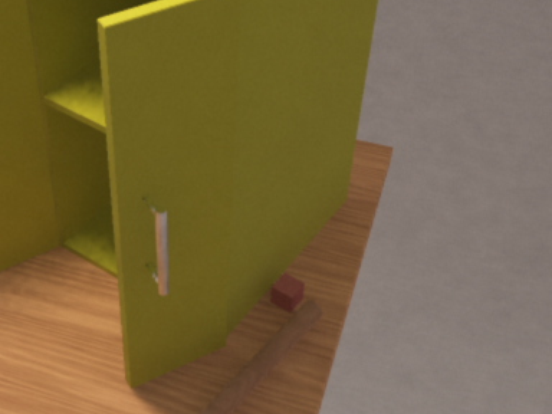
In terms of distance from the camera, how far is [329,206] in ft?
4.108

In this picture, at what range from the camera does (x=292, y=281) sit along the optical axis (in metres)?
1.154

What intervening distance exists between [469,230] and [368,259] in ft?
0.947

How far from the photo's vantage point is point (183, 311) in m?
1.017

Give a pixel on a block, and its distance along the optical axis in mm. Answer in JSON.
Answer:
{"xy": [286, 292], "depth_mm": 1141}

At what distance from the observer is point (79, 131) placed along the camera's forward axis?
3.683ft

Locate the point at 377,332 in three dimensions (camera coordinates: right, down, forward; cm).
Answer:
(23.2, 29.1, 223.4)

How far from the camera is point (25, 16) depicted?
956 mm

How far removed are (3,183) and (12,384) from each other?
0.232m

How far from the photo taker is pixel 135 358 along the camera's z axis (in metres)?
1.024

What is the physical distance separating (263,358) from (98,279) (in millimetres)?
243

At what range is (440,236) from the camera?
97.30 inches

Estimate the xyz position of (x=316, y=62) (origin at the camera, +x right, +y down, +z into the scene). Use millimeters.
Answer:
(43, -152, 1004)

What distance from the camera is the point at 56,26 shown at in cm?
99.9
